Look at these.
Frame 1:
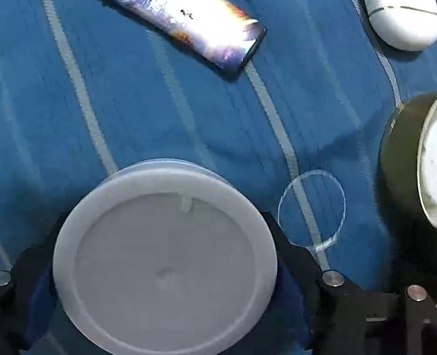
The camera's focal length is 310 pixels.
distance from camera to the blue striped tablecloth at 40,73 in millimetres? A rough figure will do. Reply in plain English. 101 millimeters, roughly.
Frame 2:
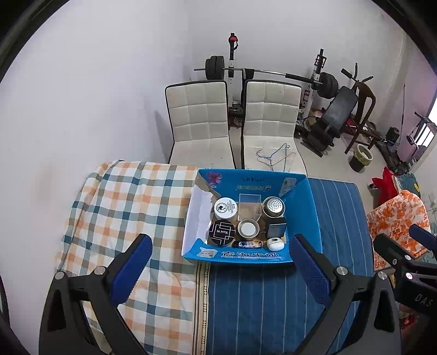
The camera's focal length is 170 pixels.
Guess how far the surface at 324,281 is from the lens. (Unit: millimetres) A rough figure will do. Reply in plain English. That's 65 millimeters.
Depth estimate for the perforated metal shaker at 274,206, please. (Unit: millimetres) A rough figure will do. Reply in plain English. The perforated metal shaker at 274,206 sits about 421 millimeters away.
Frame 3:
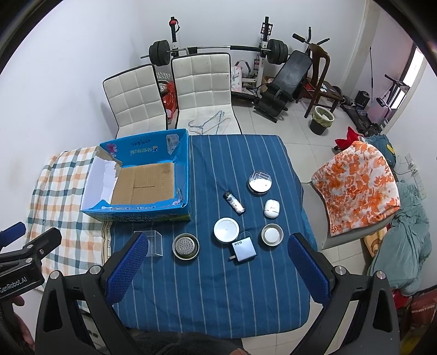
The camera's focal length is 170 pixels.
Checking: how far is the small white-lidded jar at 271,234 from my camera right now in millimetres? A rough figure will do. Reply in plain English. Somewhere near 437 millimeters.
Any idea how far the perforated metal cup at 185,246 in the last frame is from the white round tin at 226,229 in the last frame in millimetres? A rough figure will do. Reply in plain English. Just about 116 millimeters.
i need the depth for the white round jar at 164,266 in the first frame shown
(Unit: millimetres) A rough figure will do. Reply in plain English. That's 87 millimeters.
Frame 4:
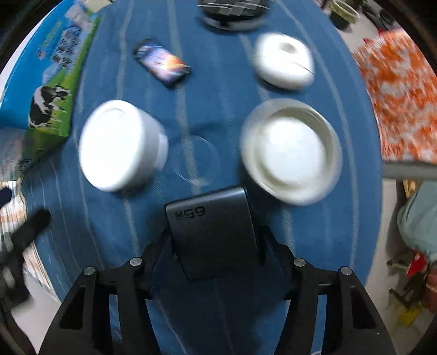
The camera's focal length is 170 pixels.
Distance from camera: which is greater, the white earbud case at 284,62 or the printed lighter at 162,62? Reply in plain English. The printed lighter is the more distant one.
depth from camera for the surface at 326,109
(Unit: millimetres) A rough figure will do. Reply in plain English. Looks like 98 millimeters.
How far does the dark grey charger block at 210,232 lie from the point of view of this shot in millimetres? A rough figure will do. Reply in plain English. Close to 98 millimeters.
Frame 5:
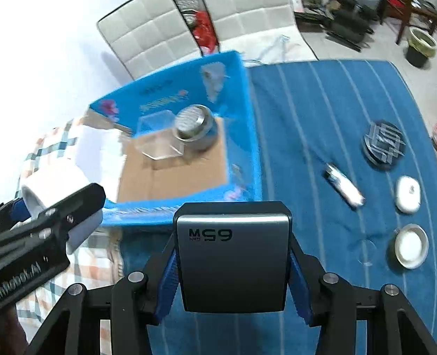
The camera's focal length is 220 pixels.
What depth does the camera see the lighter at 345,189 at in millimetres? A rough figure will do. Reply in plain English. The camera is 275 millimeters from the lighter at 345,189.
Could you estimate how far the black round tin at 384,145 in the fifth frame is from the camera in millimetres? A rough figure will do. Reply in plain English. Looks like 263 millimeters.
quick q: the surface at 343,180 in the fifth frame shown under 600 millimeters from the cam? yes
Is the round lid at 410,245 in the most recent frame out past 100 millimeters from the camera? yes
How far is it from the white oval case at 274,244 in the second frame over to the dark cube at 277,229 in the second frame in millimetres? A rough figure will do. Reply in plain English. It's about 38 millimeters.
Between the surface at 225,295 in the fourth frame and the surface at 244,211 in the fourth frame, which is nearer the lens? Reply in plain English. Closer: the surface at 244,211 in the fourth frame
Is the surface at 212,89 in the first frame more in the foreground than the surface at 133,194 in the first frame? no
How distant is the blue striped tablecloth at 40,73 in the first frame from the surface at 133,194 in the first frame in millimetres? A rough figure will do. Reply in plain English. roughly 66 millimeters
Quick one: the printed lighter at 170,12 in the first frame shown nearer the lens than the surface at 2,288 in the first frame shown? no
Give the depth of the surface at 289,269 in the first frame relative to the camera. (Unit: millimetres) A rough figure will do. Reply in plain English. About 90 millimeters from the camera.
